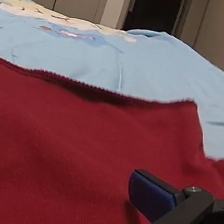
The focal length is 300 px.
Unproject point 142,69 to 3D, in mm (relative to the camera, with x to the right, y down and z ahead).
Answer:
(68, -90, 644)

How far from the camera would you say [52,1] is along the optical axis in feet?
9.113

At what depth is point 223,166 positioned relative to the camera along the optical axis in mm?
264

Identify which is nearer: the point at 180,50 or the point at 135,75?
the point at 135,75

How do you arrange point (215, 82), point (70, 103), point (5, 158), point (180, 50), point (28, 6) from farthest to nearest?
point (28, 6)
point (180, 50)
point (215, 82)
point (70, 103)
point (5, 158)

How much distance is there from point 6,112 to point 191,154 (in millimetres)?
163

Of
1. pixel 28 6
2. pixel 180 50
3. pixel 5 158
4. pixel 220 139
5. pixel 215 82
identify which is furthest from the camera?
pixel 28 6

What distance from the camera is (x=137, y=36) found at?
4.929 feet

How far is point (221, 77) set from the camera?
857 millimetres

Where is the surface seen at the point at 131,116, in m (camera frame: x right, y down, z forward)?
(0.020, 0.004, 0.305)

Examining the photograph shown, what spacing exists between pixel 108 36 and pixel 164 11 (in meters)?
3.484

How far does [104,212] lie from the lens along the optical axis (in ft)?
0.580

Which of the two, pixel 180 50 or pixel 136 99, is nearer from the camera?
pixel 136 99

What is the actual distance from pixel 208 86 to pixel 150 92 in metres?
0.283

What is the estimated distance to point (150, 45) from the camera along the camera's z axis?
1171mm

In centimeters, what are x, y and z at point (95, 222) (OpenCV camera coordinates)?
(-0.7, 6.6, 17.0)

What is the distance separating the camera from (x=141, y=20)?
13.873ft

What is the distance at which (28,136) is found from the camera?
0.192 metres

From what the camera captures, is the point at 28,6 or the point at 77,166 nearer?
the point at 77,166

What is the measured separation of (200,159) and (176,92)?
12.05 inches

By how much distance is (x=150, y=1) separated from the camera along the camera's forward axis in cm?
419.4

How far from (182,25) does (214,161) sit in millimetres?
4224

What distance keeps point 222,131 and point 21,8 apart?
1.053 meters
